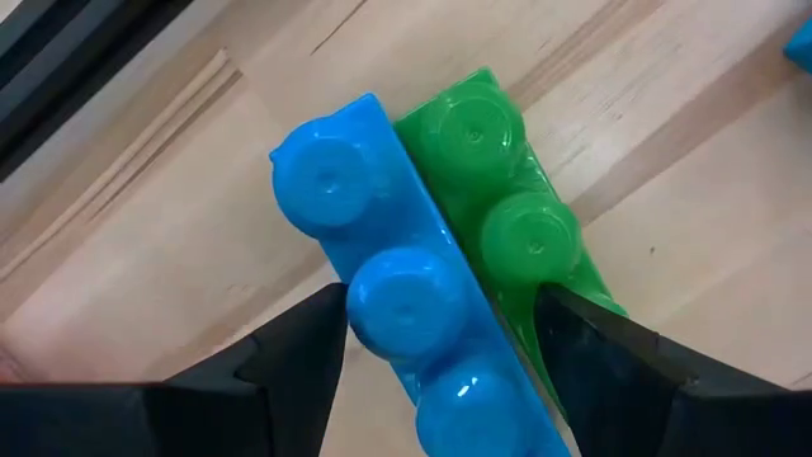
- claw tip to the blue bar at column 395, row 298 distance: 3 cm.
